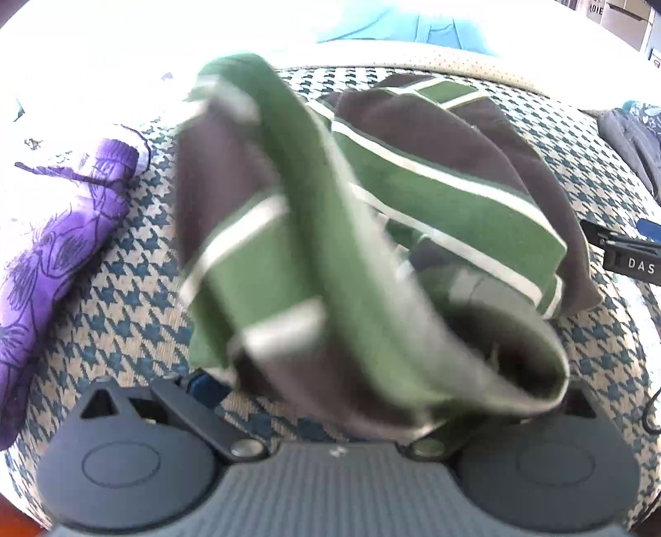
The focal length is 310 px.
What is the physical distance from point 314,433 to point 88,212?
22.2 cm

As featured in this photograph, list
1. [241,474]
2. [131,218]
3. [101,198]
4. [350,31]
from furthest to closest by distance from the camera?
1. [350,31]
2. [131,218]
3. [101,198]
4. [241,474]

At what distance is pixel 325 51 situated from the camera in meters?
0.306

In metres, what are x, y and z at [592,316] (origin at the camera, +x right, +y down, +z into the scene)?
(0.180, 0.022, 0.161)

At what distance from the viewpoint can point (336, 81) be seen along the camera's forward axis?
30.0cm

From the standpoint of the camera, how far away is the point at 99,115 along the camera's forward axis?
1.058 feet

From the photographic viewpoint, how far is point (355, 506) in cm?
4.4

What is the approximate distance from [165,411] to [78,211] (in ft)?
0.671

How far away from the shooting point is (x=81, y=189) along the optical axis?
177 mm

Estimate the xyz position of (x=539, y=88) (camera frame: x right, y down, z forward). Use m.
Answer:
(0.287, -0.280, 0.299)

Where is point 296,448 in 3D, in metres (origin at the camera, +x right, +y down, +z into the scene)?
(-0.009, 0.035, 0.059)

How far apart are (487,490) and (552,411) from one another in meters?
0.037

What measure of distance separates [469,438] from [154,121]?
1.345 ft

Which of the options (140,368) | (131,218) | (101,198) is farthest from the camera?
(131,218)

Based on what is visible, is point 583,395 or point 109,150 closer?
point 583,395

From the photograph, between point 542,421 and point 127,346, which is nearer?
point 542,421

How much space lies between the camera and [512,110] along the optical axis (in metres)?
0.280

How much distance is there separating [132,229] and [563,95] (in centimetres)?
55.7

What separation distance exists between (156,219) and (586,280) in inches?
11.79

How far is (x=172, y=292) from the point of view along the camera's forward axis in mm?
178

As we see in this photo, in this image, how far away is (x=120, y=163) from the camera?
19.3cm

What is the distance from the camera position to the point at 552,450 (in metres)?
0.049
